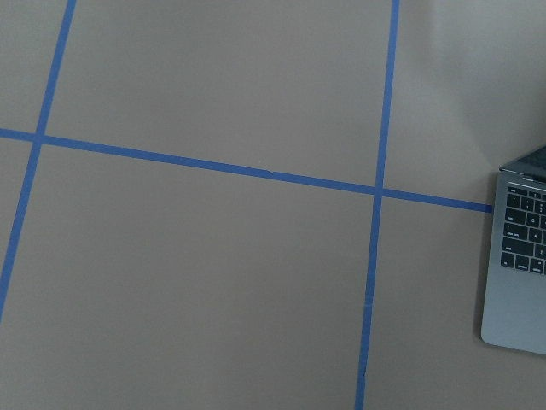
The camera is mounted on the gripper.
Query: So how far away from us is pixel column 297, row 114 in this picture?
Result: 49.0 cm.
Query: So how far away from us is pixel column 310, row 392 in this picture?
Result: 44.5 cm.
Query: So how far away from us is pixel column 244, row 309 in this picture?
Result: 45.1 cm.
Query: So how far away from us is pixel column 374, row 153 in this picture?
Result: 49.3 cm.
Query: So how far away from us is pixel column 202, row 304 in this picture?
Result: 44.7 cm.
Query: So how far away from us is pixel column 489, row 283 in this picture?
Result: 47.6 cm.
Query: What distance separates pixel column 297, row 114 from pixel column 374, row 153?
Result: 10.7 cm.
